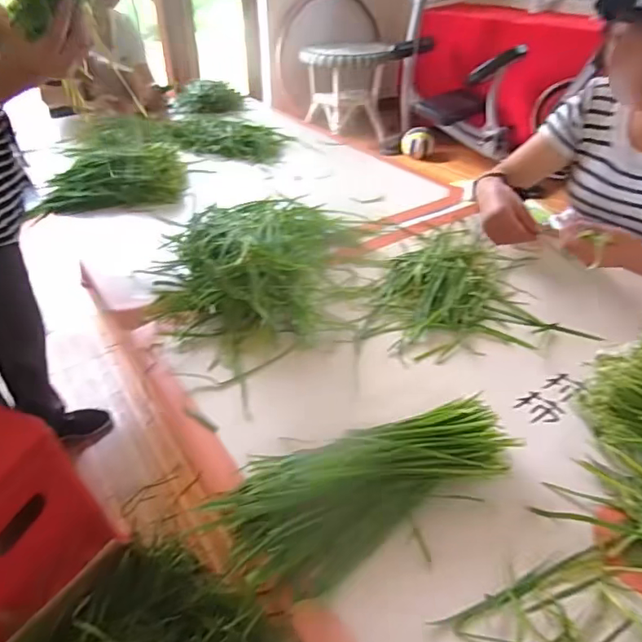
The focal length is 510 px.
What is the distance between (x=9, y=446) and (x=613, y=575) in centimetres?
93.6

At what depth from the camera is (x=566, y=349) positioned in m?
0.71

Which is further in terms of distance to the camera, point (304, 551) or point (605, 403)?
point (605, 403)

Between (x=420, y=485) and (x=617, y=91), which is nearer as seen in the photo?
(x=420, y=485)

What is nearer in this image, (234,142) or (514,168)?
(514,168)

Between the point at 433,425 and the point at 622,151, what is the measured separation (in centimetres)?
74.9

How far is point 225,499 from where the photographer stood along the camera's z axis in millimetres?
517

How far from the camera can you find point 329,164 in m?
1.28

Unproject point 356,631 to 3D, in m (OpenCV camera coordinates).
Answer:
(0.029, 0.258, 0.437)

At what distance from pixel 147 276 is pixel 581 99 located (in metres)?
0.89

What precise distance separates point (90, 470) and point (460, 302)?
1145mm

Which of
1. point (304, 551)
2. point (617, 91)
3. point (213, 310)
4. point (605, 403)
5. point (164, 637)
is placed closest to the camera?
point (304, 551)

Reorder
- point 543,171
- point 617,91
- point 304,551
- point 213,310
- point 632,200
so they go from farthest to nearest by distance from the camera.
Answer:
point 543,171, point 632,200, point 617,91, point 213,310, point 304,551

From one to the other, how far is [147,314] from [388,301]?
0.37 meters

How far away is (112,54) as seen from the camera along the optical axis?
1.71 meters

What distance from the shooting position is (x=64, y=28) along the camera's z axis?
0.56 m

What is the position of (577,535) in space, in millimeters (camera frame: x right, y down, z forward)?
(241, 202, 502)

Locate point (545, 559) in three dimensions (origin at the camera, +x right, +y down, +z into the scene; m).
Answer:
(0.205, 0.218, 0.486)

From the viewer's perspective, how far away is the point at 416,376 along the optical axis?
67.1 cm

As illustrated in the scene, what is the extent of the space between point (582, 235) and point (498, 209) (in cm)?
17.8

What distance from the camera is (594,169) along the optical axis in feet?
3.34

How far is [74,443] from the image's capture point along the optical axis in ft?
4.94

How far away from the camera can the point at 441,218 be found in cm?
104.3
